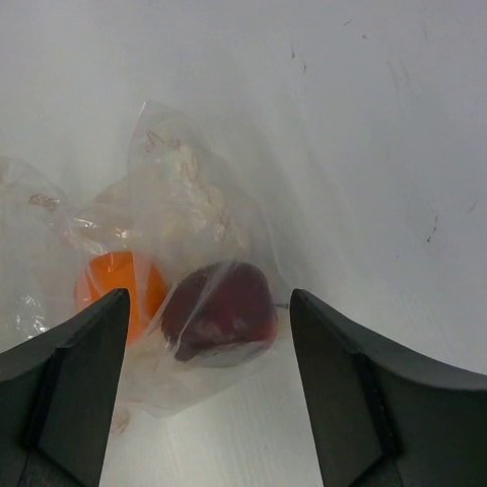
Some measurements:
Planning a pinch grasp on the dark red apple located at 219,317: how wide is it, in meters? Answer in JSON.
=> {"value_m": 0.083}
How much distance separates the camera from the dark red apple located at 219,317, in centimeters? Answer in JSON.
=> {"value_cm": 28.3}
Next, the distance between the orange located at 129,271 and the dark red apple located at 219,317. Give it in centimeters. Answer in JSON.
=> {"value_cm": 7.9}
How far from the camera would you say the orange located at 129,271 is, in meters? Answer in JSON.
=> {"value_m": 0.307}
